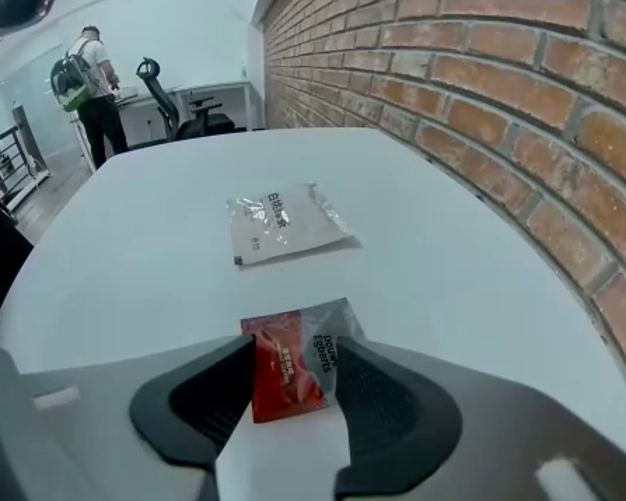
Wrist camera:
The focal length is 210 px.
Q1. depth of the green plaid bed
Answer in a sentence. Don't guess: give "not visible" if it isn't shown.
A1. not visible

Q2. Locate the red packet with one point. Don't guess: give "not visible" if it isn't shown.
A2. (272, 381)

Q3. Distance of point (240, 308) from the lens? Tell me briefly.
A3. Depth: 0.132 m.

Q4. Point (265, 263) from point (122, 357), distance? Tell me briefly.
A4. Roughly 0.119 m.

